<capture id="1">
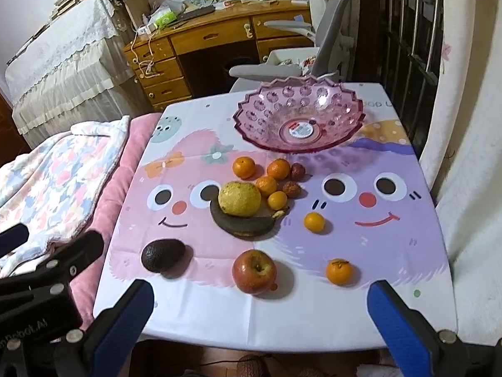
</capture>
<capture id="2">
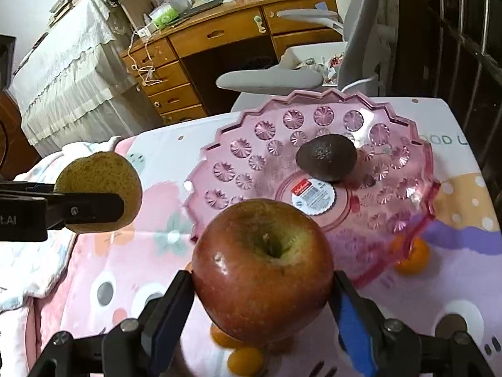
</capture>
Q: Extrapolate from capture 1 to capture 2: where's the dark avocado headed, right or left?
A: right
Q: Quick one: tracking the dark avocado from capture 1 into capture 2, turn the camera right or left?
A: right
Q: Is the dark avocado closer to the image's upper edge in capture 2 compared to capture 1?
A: yes
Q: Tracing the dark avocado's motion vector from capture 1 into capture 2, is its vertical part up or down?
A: up
